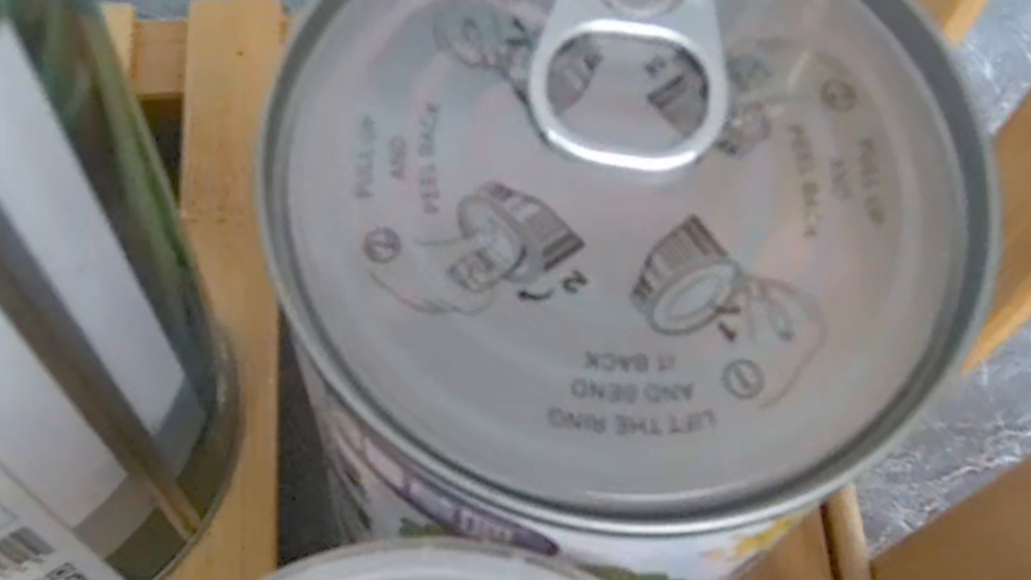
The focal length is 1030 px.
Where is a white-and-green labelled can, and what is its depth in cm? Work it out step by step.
Location: (634, 180)
Edge pixels: (266, 131), (975, 332)
Apparent span = √((975 - 266)² + (332 - 131)²) = 737 px
Physical span ≈ 7.7 cm
Distance = focal length · physical span / apparent span = 1030 · 7.7 / 737 = 10.8 cm
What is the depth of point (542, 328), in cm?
10.6
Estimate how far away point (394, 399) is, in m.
0.102
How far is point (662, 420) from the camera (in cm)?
10.2
